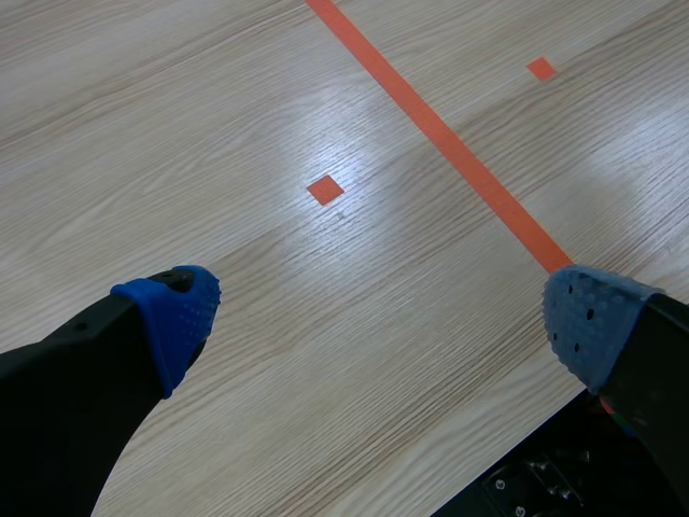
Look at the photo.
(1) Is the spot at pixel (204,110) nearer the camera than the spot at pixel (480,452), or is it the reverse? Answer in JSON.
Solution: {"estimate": "spot at pixel (480,452)"}
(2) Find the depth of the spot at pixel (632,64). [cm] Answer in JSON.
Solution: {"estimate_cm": 33.5}
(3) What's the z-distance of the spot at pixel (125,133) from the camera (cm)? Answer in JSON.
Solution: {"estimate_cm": 31.5}
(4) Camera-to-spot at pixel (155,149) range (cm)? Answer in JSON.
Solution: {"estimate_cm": 30.9}
